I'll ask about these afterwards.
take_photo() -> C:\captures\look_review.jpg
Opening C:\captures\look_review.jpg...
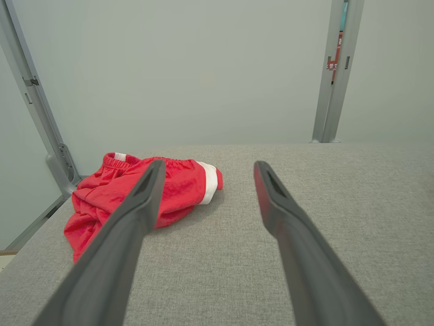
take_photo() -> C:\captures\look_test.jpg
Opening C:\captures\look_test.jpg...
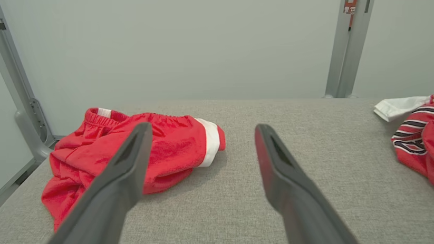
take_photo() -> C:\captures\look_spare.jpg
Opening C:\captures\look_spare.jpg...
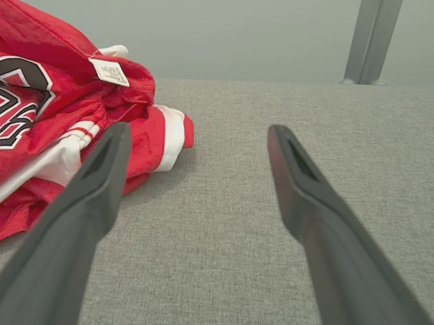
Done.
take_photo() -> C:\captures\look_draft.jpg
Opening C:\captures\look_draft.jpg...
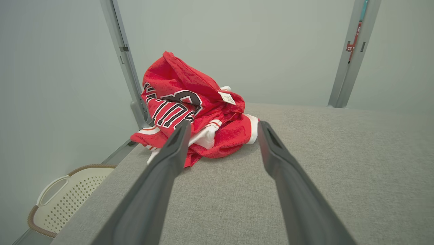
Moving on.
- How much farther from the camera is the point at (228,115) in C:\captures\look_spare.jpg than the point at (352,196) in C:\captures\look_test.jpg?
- 10.5 cm
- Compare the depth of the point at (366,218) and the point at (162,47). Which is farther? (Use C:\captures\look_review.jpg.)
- The point at (162,47)
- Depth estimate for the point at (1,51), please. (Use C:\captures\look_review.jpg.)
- 53.7 cm
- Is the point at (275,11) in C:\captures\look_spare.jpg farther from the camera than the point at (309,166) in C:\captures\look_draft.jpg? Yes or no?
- Yes
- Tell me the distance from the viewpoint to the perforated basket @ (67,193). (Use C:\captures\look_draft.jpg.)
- 53.1 cm
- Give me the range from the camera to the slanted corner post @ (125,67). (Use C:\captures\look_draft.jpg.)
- 76.4 cm
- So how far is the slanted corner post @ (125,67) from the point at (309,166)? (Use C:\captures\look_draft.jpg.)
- 82.7 cm
